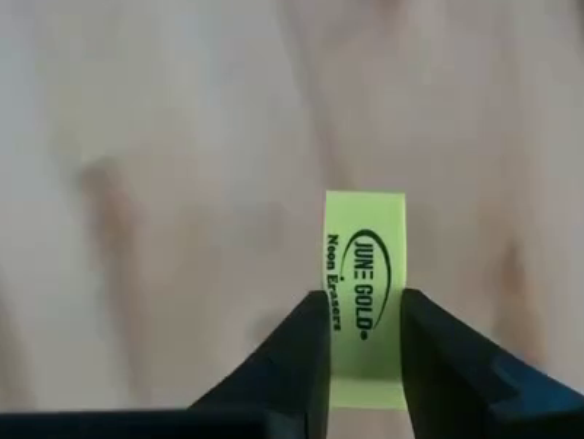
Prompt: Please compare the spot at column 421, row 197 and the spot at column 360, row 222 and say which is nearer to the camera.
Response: The spot at column 360, row 222.

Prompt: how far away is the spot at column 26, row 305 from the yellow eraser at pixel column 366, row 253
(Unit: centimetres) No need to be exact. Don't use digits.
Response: Twelve centimetres.

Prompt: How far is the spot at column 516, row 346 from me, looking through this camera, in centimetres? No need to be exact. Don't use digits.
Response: Thirteen centimetres.

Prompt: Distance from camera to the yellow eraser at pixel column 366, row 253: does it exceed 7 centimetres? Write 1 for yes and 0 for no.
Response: 1

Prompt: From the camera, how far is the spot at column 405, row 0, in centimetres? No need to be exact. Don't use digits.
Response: Thirteen centimetres.

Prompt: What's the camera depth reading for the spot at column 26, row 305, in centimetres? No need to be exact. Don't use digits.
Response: Seventeen centimetres.

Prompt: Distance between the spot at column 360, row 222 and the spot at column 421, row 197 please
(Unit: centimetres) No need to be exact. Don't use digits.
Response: Four centimetres.

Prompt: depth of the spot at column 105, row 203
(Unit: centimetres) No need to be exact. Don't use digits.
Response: Sixteen centimetres.

